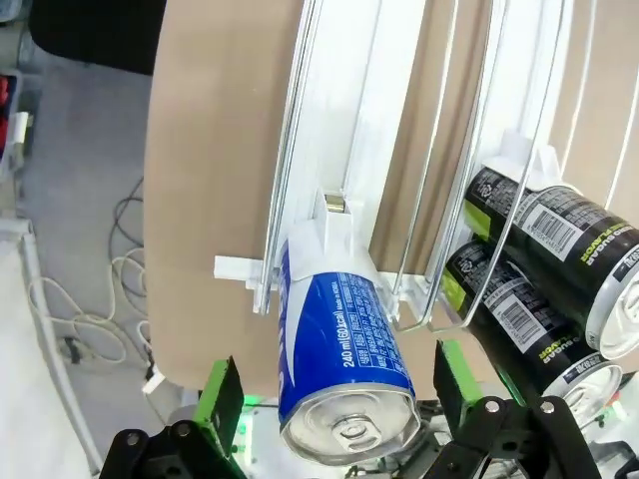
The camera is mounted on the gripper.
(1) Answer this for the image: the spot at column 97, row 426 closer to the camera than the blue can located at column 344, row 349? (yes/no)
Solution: no
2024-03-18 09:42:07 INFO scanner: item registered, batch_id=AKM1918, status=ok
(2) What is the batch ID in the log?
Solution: AKM1918
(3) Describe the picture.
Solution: A gripper with black and green fingers is near a blue drink can in a white and wire rack, with two black cans to the right and cables on the grey floor.
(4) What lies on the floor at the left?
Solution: Some loose cables.
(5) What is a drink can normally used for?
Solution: It holds a beverage for someone to drink.
